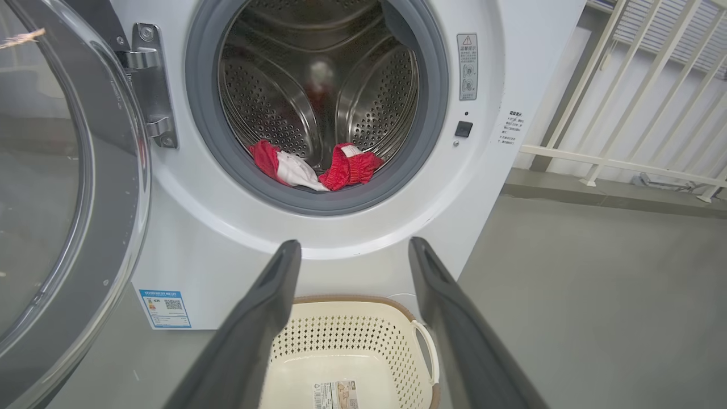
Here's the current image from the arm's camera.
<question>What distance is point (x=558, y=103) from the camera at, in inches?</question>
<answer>50.0 inches</answer>
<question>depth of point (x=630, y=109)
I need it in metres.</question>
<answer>1.251 metres</answer>
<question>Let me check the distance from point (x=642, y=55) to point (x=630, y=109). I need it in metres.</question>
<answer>0.236 metres</answer>
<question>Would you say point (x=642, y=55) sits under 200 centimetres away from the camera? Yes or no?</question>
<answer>yes</answer>
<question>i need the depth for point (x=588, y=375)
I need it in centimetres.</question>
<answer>66.8 centimetres</answer>
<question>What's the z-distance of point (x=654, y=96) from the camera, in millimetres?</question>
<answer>1226 millimetres</answer>
